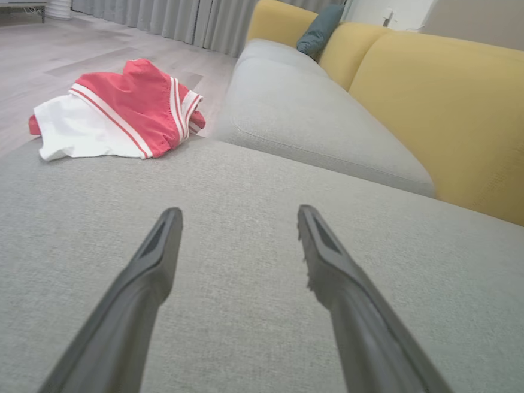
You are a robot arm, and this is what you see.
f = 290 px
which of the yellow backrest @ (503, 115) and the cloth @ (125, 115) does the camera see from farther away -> the yellow backrest
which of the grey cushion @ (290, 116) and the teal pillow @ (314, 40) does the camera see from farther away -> the teal pillow
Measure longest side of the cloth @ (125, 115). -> 0.229 metres
